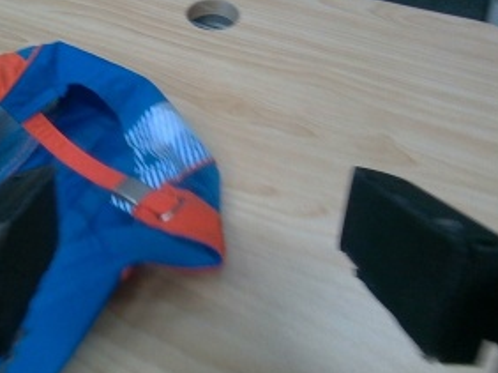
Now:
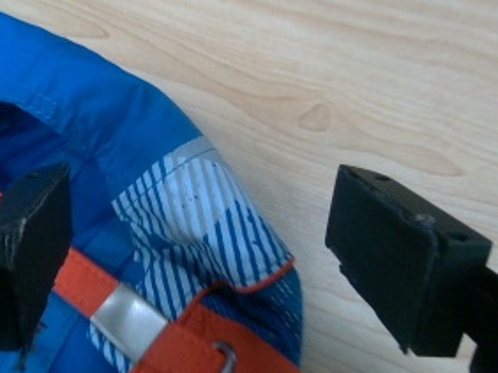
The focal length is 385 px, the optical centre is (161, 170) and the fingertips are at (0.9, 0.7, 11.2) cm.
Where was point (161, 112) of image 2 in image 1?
[150, 90]
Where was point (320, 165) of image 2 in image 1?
[239, 132]
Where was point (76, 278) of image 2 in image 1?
[105, 174]
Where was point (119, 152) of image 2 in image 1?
[130, 110]
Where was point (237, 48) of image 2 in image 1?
[195, 75]
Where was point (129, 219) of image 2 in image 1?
[133, 145]
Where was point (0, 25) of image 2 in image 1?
[72, 52]
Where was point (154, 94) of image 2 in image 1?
[147, 82]
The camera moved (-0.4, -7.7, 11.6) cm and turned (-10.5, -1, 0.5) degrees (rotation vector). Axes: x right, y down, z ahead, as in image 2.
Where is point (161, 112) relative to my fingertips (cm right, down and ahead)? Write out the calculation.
In image 1: (150, 90)
Lens distortion: small
Without the rotation = (150, 90) rotated by (10.5, 1, -0.5) degrees = (155, 13)
Disparity in y = 13 - 112 = -99 px
Pixels from centre = 13 - 170 = -157 px
Depth = (focal length · move down - pixels from centre · move ahead) / disparity = (385 · (-7.7) - (-157) · 11.6) / (-99) = (-2964.5 - (-1821.2)) / (-99) = -1143.3 / (-99) = 11.5 cm
Right of the camera = (x - centre x) · depth / focal length = (161 - 161) · 11.5 / 385 = 0.0 cm
Down from the camera = (y - centre y) · depth / focal length = (112 - 170) · 11.5 / 385 = -1.7 cm
From the fingertips = (right, down, depth) - fingertips = (0.0, -1.7, 11.5) - (0.9, 0.7, 11.2) = (-0.9, -2.4, 0.3) cm
Between the fingers? no
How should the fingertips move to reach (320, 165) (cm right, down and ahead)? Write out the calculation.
In image 1: (239, 132)
Lens distortion: small
Without the rotation = (239, 132) rotated by (10.5, 1, -0.5) degrees = (248, 58)
Disparity in y = 58 - 165 = -107 px
Pixels from centre = 58 - 170 = -112 px
Depth = (focal length · move down - pixels from centre · move ahead) / disparity = (385 · (-7.7) - (-112) · 11.6) / (-107) = (-2964.5 - (-1299.2)) / (-107) = -1665.3 / (-107) = 15.6 cm
Right of the camera = (x - centre x) · depth / focal length = (320 - 161) · 15.6 / 385 = 6.4 cm
Down from the camera = (y - centre y) · depth / focal length = (165 - 170) · 15.6 / 385 = -0.2 cm
From the fingertips = (right, down, depth) - fingertips = (6.4, -0.2, 15.6) - (0.9, 0.7, 11.2) = (5.5, -0.9, 4.4) cm
Between the fingers? no
